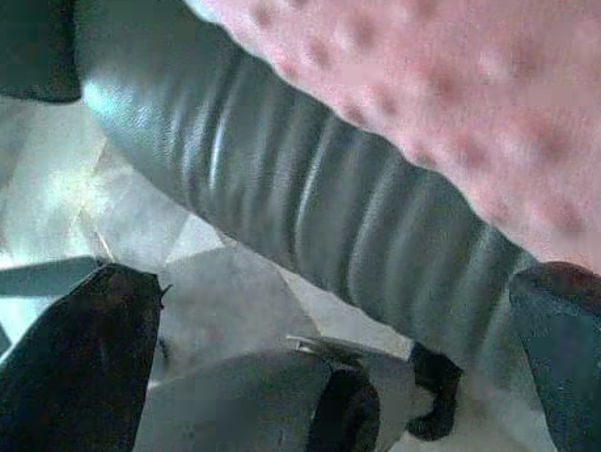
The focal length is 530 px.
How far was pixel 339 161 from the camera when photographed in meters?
0.196

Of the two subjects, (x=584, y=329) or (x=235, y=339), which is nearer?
(x=584, y=329)

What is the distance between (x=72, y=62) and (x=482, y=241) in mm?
299

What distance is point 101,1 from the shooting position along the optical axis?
31.4 cm

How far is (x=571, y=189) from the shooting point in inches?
4.37

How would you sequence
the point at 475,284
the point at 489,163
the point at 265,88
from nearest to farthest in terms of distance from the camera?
the point at 489,163
the point at 475,284
the point at 265,88

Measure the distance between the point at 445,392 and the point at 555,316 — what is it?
619 mm

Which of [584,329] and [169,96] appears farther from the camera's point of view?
[169,96]

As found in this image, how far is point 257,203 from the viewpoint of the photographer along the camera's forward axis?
0.236 meters

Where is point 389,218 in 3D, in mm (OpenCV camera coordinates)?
(31, -3, 184)

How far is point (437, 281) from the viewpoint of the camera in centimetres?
17.7

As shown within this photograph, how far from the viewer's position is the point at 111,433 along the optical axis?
0.077 metres

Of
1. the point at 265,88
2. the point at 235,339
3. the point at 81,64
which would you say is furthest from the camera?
the point at 235,339

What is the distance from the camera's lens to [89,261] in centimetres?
109.2

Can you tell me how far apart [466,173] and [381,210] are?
49 mm

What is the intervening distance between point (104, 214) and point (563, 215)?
106.2cm

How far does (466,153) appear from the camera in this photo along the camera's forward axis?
13.4cm

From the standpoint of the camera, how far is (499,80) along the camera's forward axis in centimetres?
11.3

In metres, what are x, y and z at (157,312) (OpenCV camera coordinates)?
(-0.027, 0.017, 0.100)

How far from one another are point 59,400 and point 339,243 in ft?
0.499

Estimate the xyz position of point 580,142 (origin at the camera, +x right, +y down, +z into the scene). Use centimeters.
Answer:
(5.6, -1.7, 10.5)

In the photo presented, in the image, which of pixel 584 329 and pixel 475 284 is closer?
pixel 584 329

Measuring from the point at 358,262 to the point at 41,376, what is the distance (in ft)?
0.495
